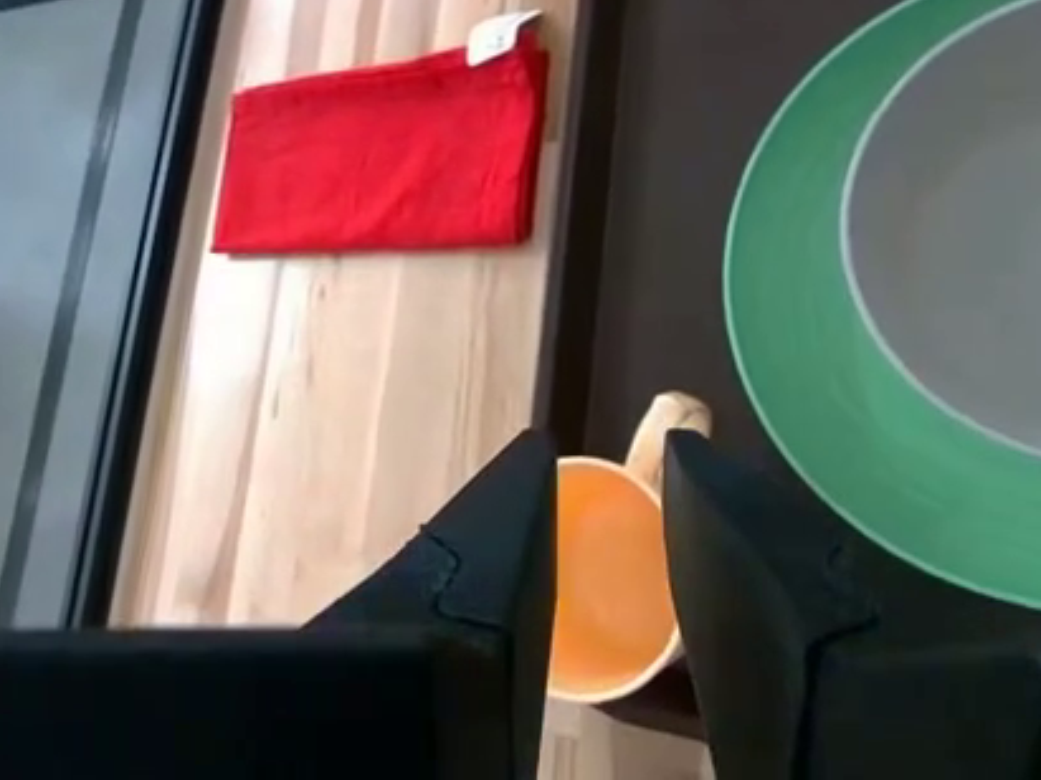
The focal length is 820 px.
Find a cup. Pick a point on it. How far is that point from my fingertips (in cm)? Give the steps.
Where the fingertips would meet: pixel (622, 475), depth: about 11.0 cm
Cup: pixel (601, 591), depth: about 32.2 cm
Forward = object depth - fingertip depth = 32.2 - 11.0 = 21.2 cm
Right of the fingertips: about 1.2 cm
Down from the fingertips: about 8.3 cm
Straight-line distance = sqrt(forward^2 + right^2 + down^2) = sqrt(21.2^2 + 1.2^2 + 8.3^2) = 22.8 cm
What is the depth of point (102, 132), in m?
1.95
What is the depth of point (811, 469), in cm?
32.4
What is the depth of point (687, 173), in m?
0.41
